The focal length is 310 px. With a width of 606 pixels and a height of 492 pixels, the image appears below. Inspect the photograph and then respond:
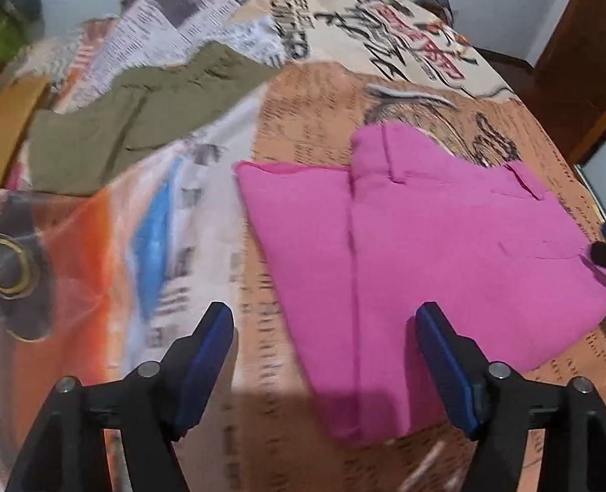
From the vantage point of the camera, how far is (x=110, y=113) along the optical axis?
1.011 feet

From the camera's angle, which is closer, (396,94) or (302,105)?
(302,105)

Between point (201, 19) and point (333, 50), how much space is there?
275 millimetres

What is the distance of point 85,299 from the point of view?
0.211 m

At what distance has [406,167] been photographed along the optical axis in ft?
0.581

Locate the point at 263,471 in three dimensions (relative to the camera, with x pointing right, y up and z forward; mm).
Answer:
(-18, -96, 107)

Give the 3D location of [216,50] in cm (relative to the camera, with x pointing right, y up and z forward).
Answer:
(-12.3, 26.4, 35.4)

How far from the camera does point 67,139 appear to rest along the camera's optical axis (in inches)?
11.21

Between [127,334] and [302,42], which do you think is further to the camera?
[302,42]

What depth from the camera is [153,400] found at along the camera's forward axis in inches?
2.59

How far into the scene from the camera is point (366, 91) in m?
0.280

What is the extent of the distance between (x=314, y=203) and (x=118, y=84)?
355mm

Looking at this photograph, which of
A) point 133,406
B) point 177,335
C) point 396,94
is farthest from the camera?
point 396,94

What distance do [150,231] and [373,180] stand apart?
15.3cm

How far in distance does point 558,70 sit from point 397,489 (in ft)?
8.090

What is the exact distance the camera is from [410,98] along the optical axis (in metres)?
0.290

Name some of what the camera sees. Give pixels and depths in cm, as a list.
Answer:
- pink pants (425, 250): 15.2 cm
- newspaper-print bedspread (272, 484): 10.4 cm

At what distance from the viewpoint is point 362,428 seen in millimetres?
111
